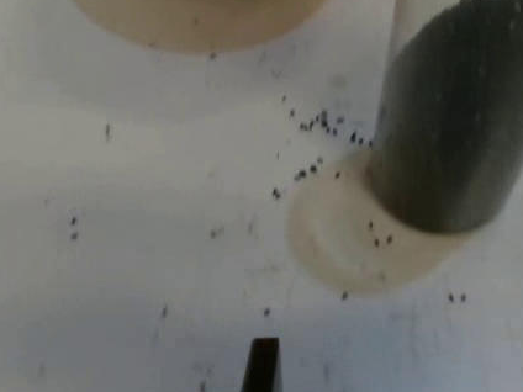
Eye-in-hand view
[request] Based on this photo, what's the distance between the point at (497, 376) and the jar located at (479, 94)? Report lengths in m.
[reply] 0.113 metres
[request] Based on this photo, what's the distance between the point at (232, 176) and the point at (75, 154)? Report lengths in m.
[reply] 0.074 metres
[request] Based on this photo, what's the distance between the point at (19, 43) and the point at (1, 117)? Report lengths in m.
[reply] 0.046 metres
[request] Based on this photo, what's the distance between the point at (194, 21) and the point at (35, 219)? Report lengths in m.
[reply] 0.132 metres
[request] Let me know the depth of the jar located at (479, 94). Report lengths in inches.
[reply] 9.8 inches
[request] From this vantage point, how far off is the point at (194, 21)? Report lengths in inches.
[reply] 15.5 inches
